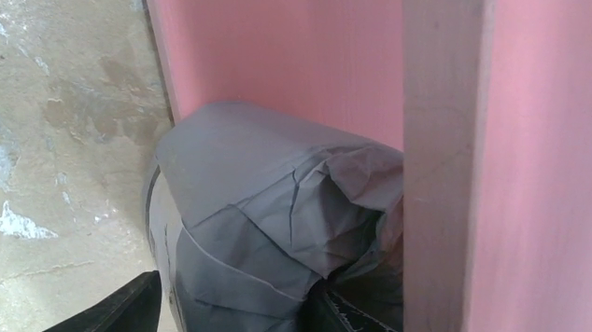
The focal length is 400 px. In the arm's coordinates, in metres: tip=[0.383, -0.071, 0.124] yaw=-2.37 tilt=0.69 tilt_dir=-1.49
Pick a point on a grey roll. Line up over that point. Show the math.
Grey roll: at (251, 231)
Going straight down, the gripper lands at: (230, 281)
Offset right in the image ≈ -0.006 m (measured in the arm's xy plane; from this camera angle, the point appears right of the landing spot)
Offset up in the image ≈ 0.030 m
Image right, in the arm's axes = (cos(yaw), sin(yaw)) = (cos(-2.37), sin(-2.37)) = (-0.717, -0.697)
Image up, in the arm's axes = (-sin(yaw), cos(yaw)) = (0.697, -0.717)
Move = offset right · image right + offset up · image up = -0.006 · (-0.717, -0.697) + 0.030 · (0.697, -0.717) = (0.025, -0.017) m
Target = tip + move = (0.383, -0.071) + (0.025, -0.017) = (0.408, -0.088) m
Distance to move = √(0.025² + (-0.017)²) = 0.030 m
Already lined up (within 0.02 m)? 0.030 ≥ 0.02, so no
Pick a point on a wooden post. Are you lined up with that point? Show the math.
Wooden post: at (444, 157)
Going straight down, the gripper lands at: (230, 281)
Offset right in the image ≈ 0.003 m
Offset up in the image ≈ 0.059 m
Image right, in the arm's axes = (cos(yaw), sin(yaw)) = (cos(-2.37), sin(-2.37)) = (-0.717, -0.697)
Image up, in the arm's axes = (-sin(yaw), cos(yaw)) = (0.697, -0.717)
Move = offset right · image right + offset up · image up = 0.003 · (-0.717, -0.697) + 0.059 · (0.697, -0.717) = (0.039, -0.044) m
Target = tip + move = (0.383, -0.071) + (0.039, -0.044) = (0.422, -0.115) m
Distance to move = √(0.039² + (-0.044)²) = 0.059 m
Lined up (within 0.02 m)? 0.059 ≥ 0.02, so no
